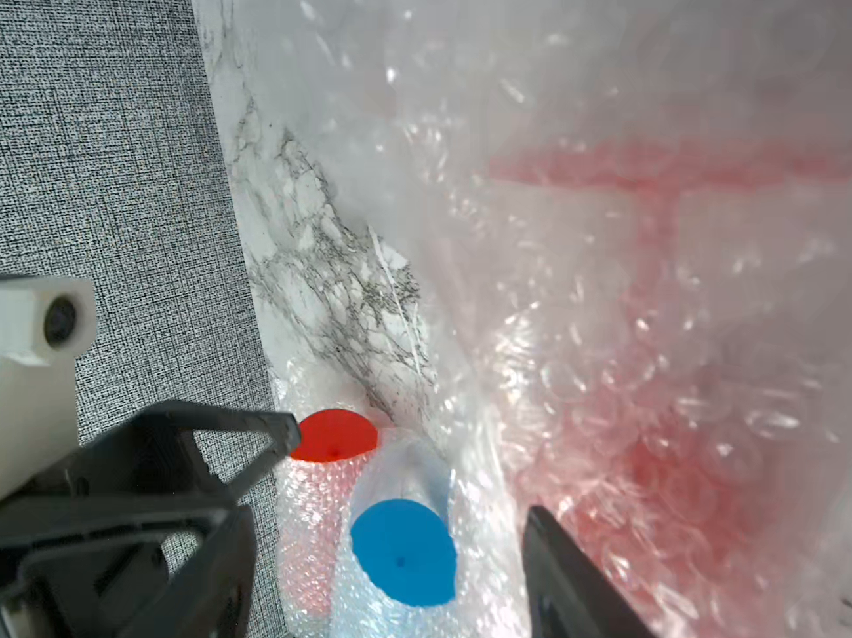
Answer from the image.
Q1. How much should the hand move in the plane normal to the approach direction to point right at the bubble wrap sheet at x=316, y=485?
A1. 54 mm to the left, 169 mm down

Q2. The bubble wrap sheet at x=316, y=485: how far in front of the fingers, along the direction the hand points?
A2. About 157 mm

